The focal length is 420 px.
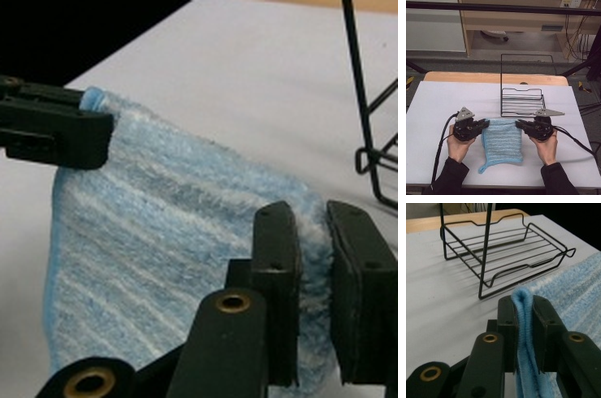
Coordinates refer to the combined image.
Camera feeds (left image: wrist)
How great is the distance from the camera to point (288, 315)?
0.073 meters

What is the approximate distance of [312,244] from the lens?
9.2 cm

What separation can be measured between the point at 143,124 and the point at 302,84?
0.776ft

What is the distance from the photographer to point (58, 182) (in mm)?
193

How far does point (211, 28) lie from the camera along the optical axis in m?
0.521

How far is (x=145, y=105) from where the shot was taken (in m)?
0.444

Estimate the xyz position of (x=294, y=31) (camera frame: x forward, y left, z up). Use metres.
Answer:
(0.437, -0.102, 0.177)

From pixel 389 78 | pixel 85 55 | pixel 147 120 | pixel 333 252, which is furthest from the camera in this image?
pixel 85 55

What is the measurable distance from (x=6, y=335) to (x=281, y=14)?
1.365ft

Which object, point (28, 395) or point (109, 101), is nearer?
point (109, 101)

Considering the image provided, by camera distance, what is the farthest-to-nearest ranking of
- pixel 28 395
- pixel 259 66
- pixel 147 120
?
1. pixel 259 66
2. pixel 28 395
3. pixel 147 120

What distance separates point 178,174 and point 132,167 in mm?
30

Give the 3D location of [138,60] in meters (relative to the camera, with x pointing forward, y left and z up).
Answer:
(0.532, 0.071, 0.168)

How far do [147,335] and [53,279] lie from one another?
59 millimetres

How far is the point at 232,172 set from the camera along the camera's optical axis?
12.7 cm

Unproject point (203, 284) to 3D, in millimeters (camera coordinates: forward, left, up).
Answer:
(133, -2, -27)

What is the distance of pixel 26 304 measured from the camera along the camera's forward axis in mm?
306

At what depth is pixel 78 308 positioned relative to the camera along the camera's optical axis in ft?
0.595

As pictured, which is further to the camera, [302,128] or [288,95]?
[288,95]

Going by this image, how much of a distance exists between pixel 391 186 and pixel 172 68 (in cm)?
31.0

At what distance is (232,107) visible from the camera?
380 millimetres

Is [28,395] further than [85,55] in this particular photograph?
No

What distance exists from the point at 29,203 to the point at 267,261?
35.4 centimetres
